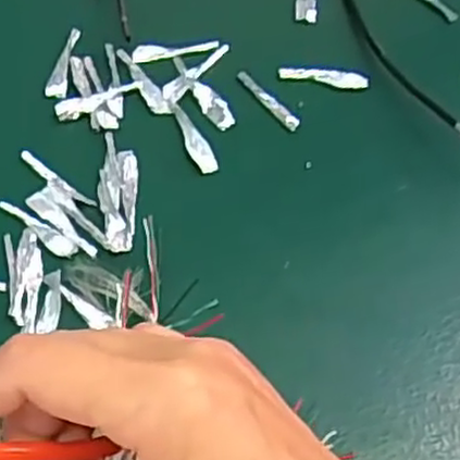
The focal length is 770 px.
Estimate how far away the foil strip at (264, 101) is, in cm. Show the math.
Edges: (237, 73), (297, 128)
Real size ≈ 4.1 cm
Size in the image = √((297 − 237)² + (128 − 73)²) = 81 px
Depth = focal length × real size / size in the image = 770 × 4.1 / 81 = 39.0 cm
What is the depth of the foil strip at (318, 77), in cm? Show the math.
Edges: (277, 72), (369, 83)
Real size ≈ 4.8 cm
Size in the image = √((369 − 277)² + (83 − 72)²) = 93 px
Depth = focal length × real size / size in the image = 770 × 4.8 / 93 = 39.7 cm
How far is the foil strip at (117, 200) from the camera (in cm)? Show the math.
Edges: (113, 136), (104, 246)
Real size ≈ 5.2 cm
Size in the image = √((113 − 104)² + (246 − 136)²) = 110 px
Depth = focal length × real size / size in the image = 770 × 5.2 / 110 = 36.4 cm
